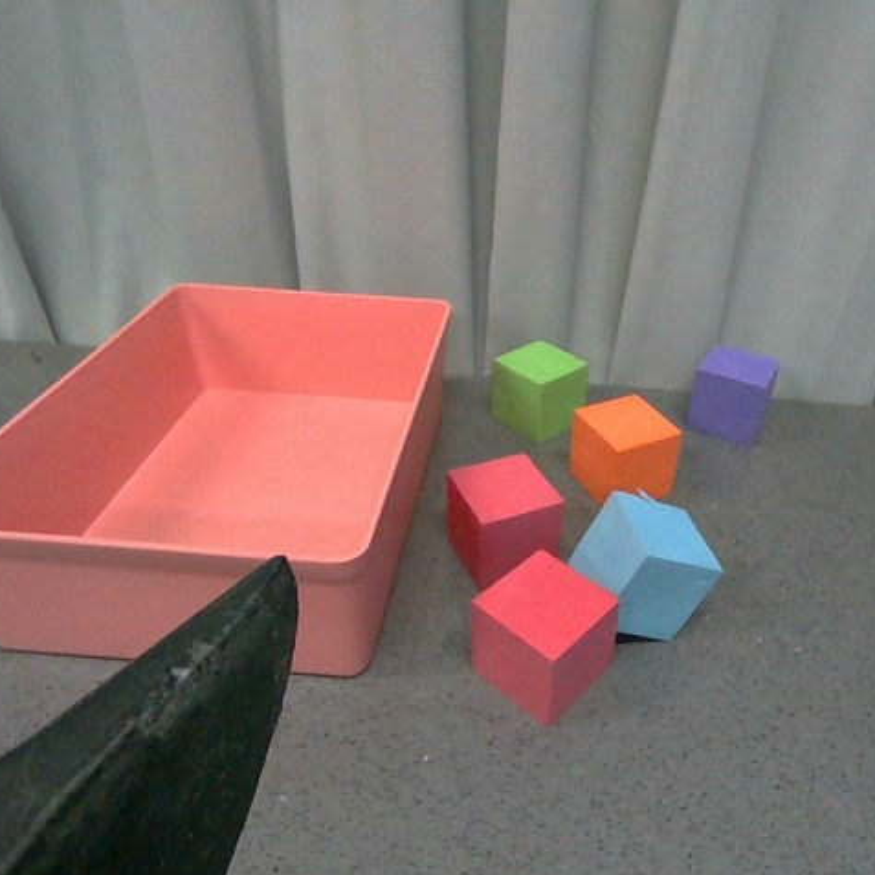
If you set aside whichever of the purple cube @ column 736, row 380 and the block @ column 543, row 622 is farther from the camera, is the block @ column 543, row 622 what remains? yes
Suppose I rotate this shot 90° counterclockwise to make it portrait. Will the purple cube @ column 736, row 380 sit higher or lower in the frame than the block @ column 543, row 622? higher
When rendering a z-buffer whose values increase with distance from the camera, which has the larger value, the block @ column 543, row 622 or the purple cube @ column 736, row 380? the purple cube
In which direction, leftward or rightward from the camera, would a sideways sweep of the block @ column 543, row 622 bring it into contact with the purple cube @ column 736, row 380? rightward
